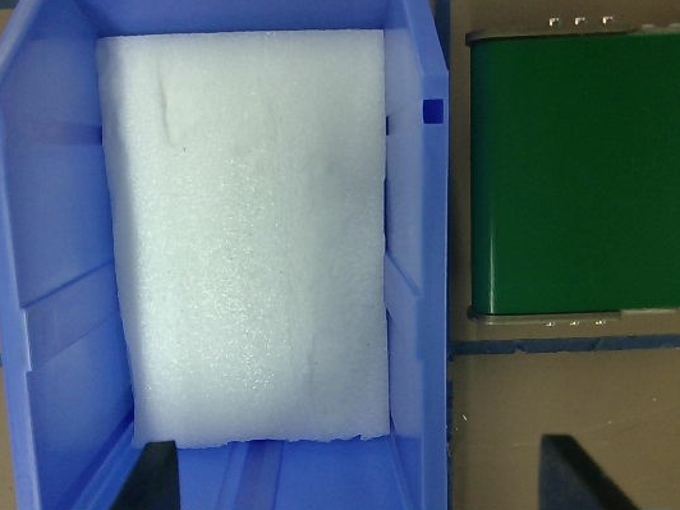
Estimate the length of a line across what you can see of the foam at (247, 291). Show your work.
True size ≈ 25.2 cm
Endpoints: (239, 34), (253, 438)
Size in pixels = √((253 − 239)² + (438 − 34)²) = 404 px
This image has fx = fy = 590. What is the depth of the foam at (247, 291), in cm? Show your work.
Depth = focal length × true size / size in pixels = 590 × 25.2 / 404 = 36.8 cm
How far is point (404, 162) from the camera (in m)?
0.300
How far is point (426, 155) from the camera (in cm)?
25.4
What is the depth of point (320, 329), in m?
0.372
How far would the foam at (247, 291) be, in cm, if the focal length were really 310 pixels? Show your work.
Depth = focal length × true size / size in pixels = 310 × 25.2 / 404 = 19.3 cm
